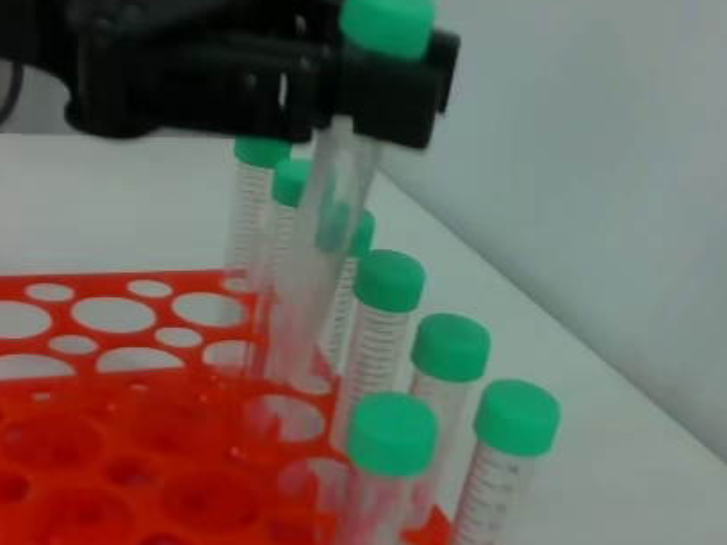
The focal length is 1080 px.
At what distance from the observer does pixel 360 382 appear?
33.4 centimetres

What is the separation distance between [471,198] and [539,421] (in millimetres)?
400

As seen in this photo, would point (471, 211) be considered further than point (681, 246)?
Yes

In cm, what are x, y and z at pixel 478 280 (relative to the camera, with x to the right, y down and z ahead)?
(6.5, 0.4, 61.2)

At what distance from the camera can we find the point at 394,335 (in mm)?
326

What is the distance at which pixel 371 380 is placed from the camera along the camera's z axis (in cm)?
33.3

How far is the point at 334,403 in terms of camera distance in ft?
1.21

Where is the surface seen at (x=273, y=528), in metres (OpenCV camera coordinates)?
(-0.026, 0.075, 0.316)

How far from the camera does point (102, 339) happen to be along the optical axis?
0.38 m

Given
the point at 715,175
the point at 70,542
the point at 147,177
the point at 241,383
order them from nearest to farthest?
the point at 70,542
the point at 241,383
the point at 715,175
the point at 147,177

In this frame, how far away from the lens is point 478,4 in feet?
2.07

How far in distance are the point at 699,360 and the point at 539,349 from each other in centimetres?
8.2

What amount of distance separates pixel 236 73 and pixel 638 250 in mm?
333

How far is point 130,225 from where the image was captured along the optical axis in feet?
1.89

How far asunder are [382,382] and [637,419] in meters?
0.22

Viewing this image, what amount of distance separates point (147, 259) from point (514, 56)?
232 millimetres

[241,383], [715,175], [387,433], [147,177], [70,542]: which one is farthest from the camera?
[147,177]

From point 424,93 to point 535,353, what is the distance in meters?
0.30

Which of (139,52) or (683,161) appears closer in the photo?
(139,52)

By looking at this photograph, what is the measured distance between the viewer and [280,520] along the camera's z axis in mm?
320

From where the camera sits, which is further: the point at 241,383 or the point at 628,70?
the point at 628,70

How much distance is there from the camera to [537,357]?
545 mm

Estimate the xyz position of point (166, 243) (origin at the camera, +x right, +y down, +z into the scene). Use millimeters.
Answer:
(-101, -15, 567)
